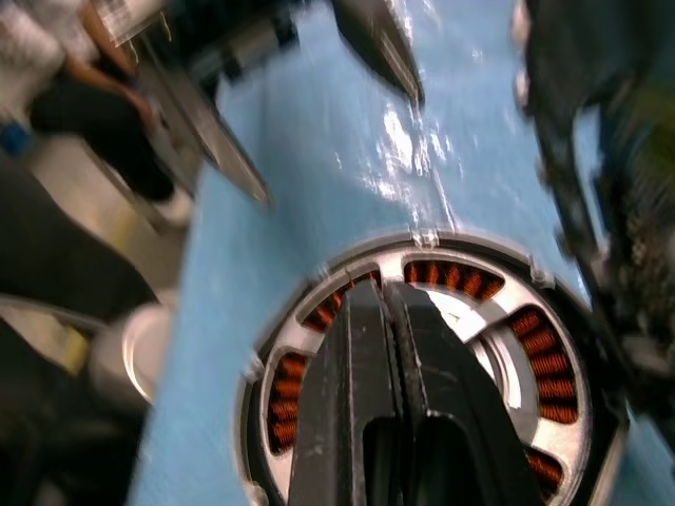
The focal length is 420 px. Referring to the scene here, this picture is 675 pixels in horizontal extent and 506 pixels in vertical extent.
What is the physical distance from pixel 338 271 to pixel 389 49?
0.232 ft

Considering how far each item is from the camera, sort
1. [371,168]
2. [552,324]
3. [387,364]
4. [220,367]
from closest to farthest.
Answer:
[387,364] → [552,324] → [220,367] → [371,168]

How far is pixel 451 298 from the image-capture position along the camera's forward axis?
11.0 centimetres

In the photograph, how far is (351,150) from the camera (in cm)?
20.1

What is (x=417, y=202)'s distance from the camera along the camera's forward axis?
17.0 centimetres

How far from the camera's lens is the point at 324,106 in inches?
8.98

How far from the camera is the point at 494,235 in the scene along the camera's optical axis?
14.8 centimetres

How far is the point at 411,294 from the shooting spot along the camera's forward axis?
0.283 feet

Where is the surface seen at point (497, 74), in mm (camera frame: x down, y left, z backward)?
(-86, -78, -193)

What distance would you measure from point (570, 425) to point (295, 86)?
224 millimetres

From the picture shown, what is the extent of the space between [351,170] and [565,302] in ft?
0.389

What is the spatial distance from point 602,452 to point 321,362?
0.058 metres

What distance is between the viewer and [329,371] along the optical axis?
2.63 inches

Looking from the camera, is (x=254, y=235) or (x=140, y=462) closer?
(x=140, y=462)

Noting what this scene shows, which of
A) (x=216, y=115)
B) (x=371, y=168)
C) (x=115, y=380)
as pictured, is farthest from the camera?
(x=115, y=380)

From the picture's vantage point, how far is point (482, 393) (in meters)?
0.062

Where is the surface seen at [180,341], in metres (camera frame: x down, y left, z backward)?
(0.035, 0.063, -0.174)

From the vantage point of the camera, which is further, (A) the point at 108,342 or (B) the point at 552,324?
(A) the point at 108,342

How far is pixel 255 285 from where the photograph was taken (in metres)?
0.175

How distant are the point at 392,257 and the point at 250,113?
0.172 m

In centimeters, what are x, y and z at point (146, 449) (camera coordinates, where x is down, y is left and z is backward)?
(7.1, 6.8, -15.2)

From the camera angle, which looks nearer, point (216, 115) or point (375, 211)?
point (216, 115)

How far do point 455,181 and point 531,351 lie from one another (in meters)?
0.090
